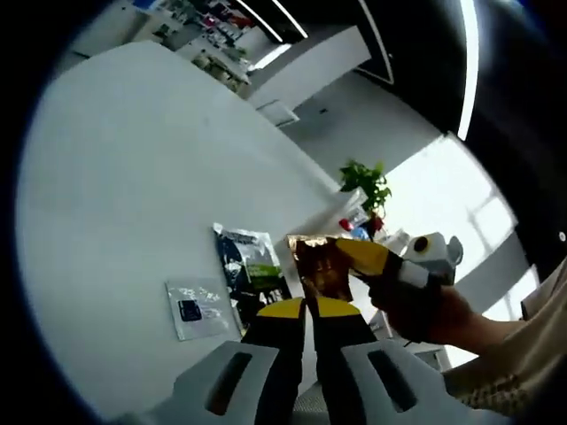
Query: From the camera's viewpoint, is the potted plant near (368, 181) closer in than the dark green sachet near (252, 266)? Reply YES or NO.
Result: NO.
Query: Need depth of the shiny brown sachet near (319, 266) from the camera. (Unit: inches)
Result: 5.8 inches.
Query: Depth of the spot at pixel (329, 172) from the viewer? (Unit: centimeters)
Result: 277.6 centimeters.
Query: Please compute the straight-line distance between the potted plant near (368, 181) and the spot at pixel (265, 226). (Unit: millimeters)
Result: 854 millimeters.
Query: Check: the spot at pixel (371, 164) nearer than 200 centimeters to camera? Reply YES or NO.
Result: NO.
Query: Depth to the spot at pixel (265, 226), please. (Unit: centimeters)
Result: 36.3 centimeters.
